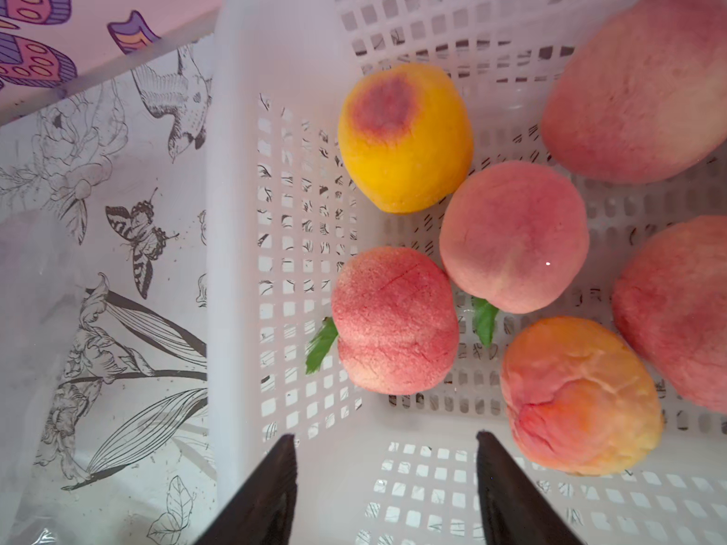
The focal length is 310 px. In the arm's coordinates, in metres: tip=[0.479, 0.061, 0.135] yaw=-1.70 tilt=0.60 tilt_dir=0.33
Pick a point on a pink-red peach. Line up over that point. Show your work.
Pink-red peach: at (394, 322)
Spot straight below the gripper: (424, 392)
Offset right in the picture ≈ -0.011 m
Offset up in the picture ≈ 0.034 m
Picture right, in the arm's axes = (cos(yaw), sin(yaw)) = (cos(-1.70), sin(-1.70)) = (-0.129, -0.992)
Picture up, in the arm's axes = (-sin(yaw), cos(yaw)) = (0.992, -0.129)
Move = offset right * picture right + offset up * picture up = -0.011 * (-0.129, -0.992) + 0.034 * (0.992, -0.129) = (0.035, 0.007) m
Goal = tip + move = (0.479, 0.061) + (0.035, 0.007) = (0.514, 0.068) m
Length of the move = sqrt(0.035^2 + 0.007^2) = 0.036 m
Lined up already (within 0.02 m)? 0.036 >= 0.02, so no
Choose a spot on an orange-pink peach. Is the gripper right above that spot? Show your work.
Orange-pink peach: at (580, 396)
Spot straight below the gripper: (424, 392)
Offset right in the picture ≈ 0.063 m
Offset up in the picture ≈ 0.008 m
Picture right, in the arm's axes = (cos(yaw), sin(yaw)) = (cos(-1.70), sin(-1.70)) = (-0.129, -0.992)
Picture up, in the arm's axes = (-sin(yaw), cos(yaw)) = (0.992, -0.129)
Move = offset right * picture right + offset up * picture up = 0.063 * (-0.129, -0.992) + 0.008 * (0.992, -0.129) = (0.000, -0.064) m
Goal = tip + move = (0.479, 0.061) + (0.000, -0.064) = (0.479, -0.003) m
Length of the move = sqrt(0.000^2 + (-0.064)^2) = 0.064 m
Lined up (within 0.02 m)? 0.064 >= 0.02, so no
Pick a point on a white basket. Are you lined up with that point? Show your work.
White basket: at (236, 218)
Spot straight below the gripper: (424, 392)
Offset right in the picture ≈ -0.073 m
Offset up in the picture ≈ 0.075 m
Picture right, in the arm's axes = (cos(yaw), sin(yaw)) = (cos(-1.70), sin(-1.70)) = (-0.129, -0.992)
Picture up, in the arm's axes = (-sin(yaw), cos(yaw)) = (0.992, -0.129)
Move = offset right * picture right + offset up * picture up = -0.073 * (-0.129, -0.992) + 0.075 * (0.992, -0.129) = (0.084, 0.063) m
Goal = tip + move = (0.479, 0.061) + (0.084, 0.063) = (0.563, 0.124) m
Length of the move = sqrt(0.084^2 + 0.063^2) = 0.105 m
Lined up (within 0.02 m)? 0.105 >= 0.02, so no
